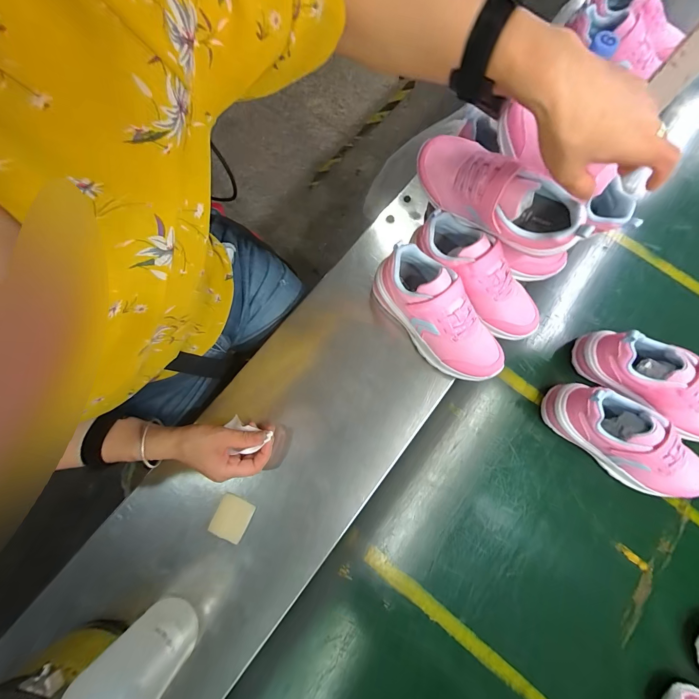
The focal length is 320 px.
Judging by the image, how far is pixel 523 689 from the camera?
429 mm

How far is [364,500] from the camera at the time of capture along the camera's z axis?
0.459m

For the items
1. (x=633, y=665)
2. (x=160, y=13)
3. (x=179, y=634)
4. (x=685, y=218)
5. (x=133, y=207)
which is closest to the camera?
(x=160, y=13)

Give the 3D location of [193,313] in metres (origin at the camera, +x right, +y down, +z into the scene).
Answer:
(-0.166, -0.038, 0.337)

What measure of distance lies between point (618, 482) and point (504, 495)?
0.595ft

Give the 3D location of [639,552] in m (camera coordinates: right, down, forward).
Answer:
(0.435, 0.304, 0.474)

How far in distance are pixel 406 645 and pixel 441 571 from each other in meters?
0.718

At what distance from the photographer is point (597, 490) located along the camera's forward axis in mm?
490

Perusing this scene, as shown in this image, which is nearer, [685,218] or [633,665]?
[633,665]

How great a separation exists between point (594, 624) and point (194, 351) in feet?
2.290

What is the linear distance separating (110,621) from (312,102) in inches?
79.41

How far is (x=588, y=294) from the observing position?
1.852 feet

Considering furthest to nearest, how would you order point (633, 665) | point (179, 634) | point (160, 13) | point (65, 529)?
1. point (65, 529)
2. point (633, 665)
3. point (179, 634)
4. point (160, 13)

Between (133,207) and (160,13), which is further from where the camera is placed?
(133,207)

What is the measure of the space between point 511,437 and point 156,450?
1.695 feet

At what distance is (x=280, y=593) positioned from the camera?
44.8 cm

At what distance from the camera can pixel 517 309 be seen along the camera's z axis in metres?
0.465

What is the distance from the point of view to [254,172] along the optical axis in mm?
1490

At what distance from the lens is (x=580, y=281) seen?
564 millimetres

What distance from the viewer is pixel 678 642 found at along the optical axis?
452 mm

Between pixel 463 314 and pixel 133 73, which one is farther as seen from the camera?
pixel 463 314

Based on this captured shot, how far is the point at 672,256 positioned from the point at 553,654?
0.721 meters

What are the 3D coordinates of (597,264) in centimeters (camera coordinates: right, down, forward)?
(45.0, -15.3, 57.1)
